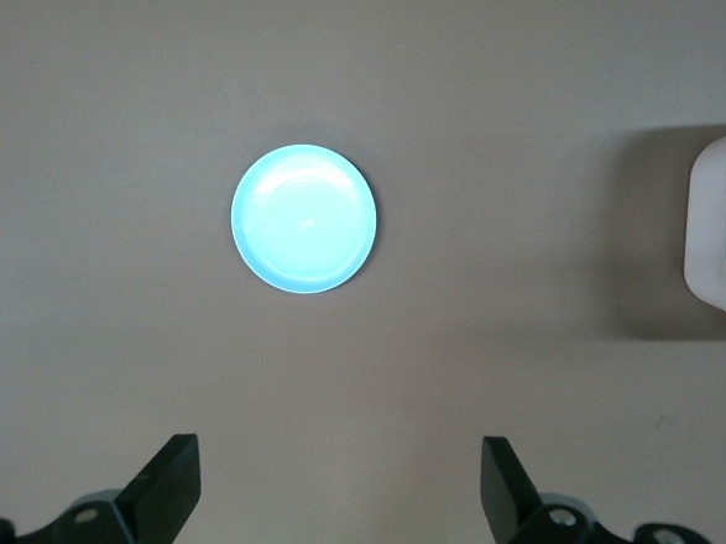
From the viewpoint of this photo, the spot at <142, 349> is 67 cm away.
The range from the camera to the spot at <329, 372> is 65 cm.
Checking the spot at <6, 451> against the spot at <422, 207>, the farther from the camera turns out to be the spot at <6, 451>.
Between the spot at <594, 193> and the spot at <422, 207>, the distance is 21 cm.
